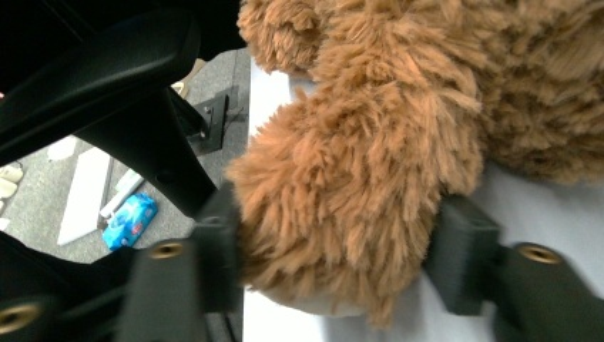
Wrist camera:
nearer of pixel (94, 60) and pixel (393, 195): pixel (393, 195)
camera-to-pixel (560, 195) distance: 10.8 cm
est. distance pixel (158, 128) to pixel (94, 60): 7.5 cm
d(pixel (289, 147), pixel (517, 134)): 6.6 cm
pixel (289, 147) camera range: 7.8 cm
